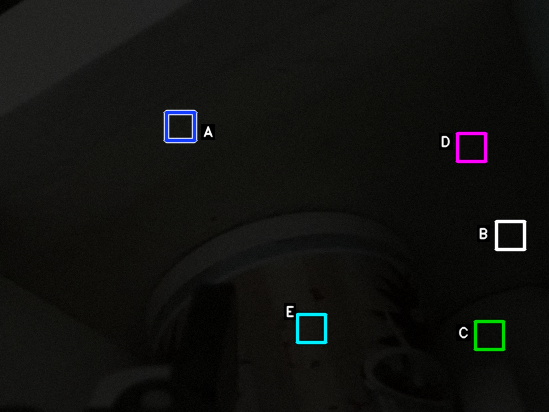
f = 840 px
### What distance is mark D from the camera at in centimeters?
24.1 cm

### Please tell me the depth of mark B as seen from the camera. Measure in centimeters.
27.8 cm

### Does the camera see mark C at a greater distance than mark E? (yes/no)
Yes

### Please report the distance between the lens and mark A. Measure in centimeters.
21.1 cm

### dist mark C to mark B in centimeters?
3.6 cm

